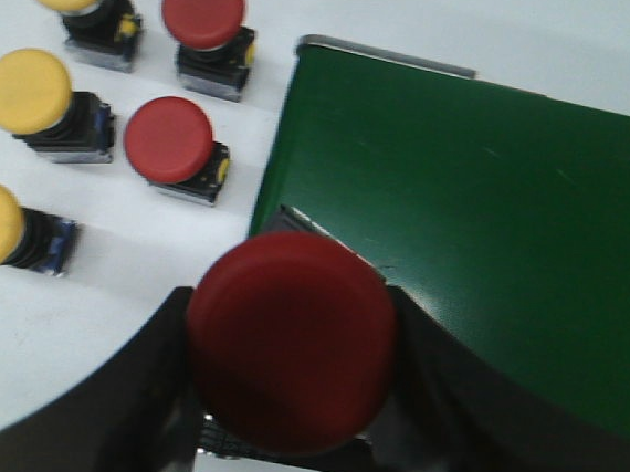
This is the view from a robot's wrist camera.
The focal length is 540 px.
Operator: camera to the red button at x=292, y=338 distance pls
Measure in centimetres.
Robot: 9.7 centimetres
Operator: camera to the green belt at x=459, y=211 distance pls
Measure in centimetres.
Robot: 22.9 centimetres
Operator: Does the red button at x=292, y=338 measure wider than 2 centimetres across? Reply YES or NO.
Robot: YES
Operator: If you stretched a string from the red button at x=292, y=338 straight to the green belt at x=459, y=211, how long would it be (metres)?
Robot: 0.152 metres
